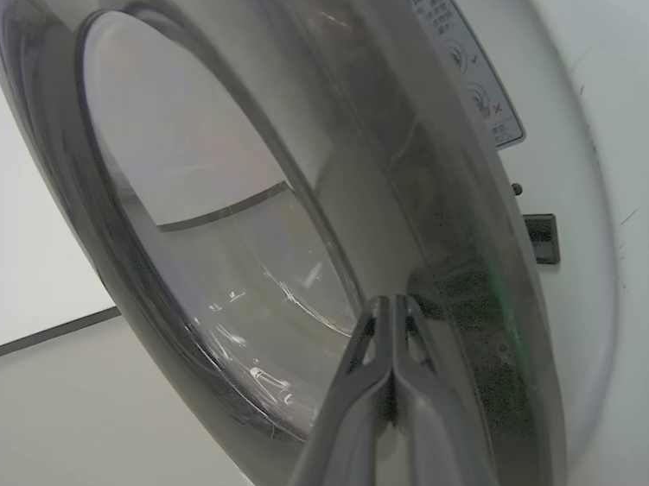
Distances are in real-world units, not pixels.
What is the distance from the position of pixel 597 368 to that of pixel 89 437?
3.317ft

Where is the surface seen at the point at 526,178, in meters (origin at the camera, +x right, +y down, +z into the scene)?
(0.071, -0.023, 0.142)

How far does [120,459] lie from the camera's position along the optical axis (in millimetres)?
841

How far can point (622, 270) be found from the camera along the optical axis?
125 mm

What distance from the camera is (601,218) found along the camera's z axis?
129 millimetres

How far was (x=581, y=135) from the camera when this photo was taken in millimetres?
120

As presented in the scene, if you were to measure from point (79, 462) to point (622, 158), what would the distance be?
1.02 meters

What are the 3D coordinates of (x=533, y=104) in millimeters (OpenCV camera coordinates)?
(66, -44, 128)

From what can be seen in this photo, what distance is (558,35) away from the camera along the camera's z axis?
0.345 ft

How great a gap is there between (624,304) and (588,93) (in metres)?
0.07

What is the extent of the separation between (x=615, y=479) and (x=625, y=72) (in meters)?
0.16

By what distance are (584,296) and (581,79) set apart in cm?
8.0

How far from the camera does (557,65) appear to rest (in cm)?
11.2

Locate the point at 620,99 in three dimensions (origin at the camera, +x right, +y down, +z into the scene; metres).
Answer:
(0.077, -0.037, 0.101)

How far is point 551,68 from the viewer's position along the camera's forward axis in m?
0.12

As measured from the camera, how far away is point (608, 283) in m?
0.14

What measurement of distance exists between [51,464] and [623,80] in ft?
3.41

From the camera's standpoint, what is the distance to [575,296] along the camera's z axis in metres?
0.15
